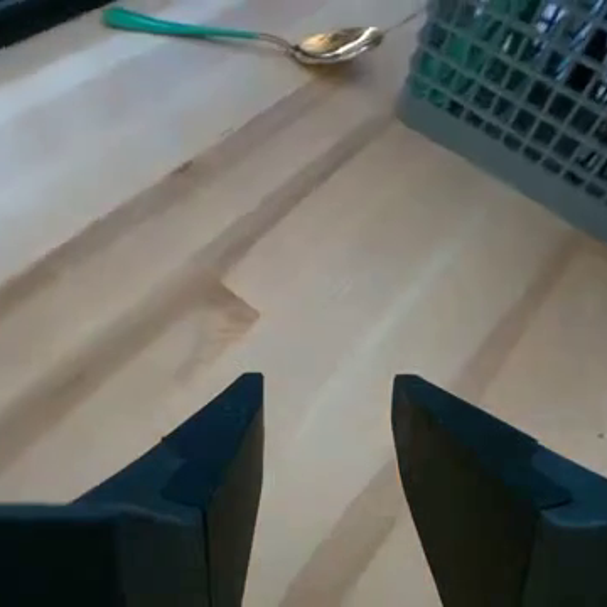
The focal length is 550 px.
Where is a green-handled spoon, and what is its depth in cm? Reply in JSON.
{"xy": [334, 48], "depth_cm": 33.5}
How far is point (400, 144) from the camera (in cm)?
31.0
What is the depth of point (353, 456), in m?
0.204
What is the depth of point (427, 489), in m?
0.081
